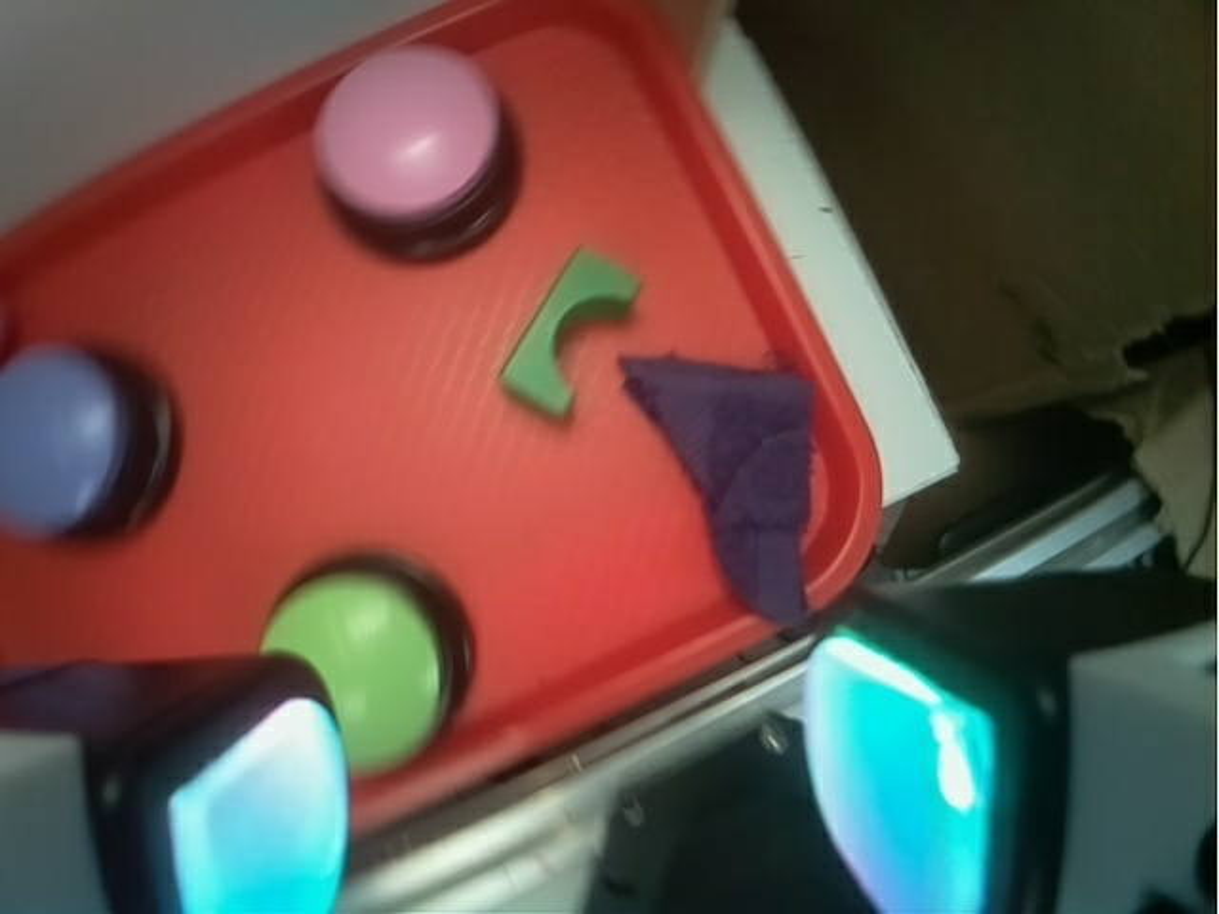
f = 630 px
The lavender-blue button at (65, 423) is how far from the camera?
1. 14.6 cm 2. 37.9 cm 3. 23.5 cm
3
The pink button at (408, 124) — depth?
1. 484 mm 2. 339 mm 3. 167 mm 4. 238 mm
4
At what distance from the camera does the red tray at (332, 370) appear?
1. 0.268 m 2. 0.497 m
1
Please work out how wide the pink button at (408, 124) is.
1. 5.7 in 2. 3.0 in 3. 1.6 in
2
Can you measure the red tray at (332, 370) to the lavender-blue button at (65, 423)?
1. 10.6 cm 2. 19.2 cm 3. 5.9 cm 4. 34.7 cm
1
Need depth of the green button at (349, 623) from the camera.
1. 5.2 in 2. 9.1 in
2
